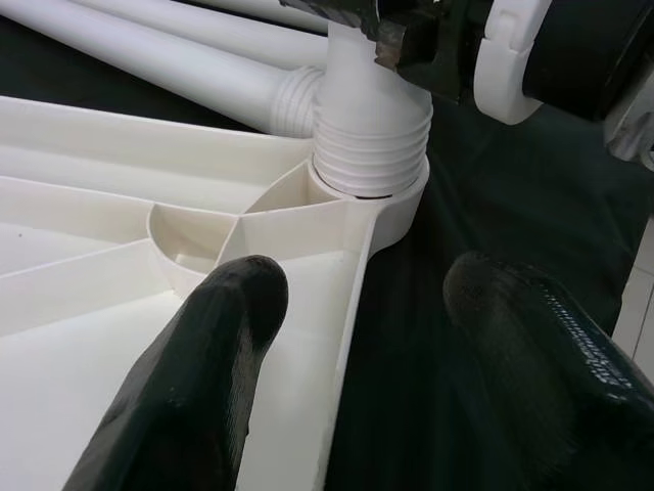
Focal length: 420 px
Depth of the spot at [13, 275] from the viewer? 184 millimetres
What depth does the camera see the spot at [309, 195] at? 227 millimetres
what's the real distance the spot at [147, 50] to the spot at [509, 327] 350 millimetres
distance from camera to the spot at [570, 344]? 63 millimetres
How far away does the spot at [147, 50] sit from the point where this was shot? 324 millimetres
